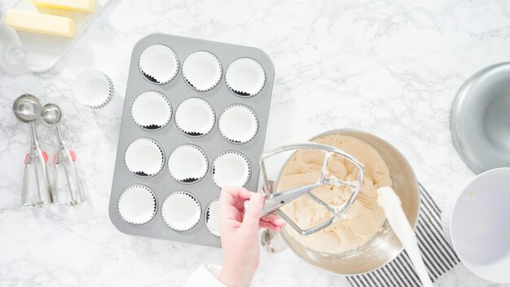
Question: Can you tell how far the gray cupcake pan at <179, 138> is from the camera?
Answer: 1.232 m from the camera.

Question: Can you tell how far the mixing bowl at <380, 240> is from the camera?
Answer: 1.192 m from the camera.

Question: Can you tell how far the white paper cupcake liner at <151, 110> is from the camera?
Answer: 1.244 m from the camera.

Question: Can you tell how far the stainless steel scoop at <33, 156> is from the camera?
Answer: 1.269 m from the camera.

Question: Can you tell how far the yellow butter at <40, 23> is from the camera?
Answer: 1.248 m from the camera.

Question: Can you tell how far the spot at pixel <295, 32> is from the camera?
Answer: 1.274 m from the camera.

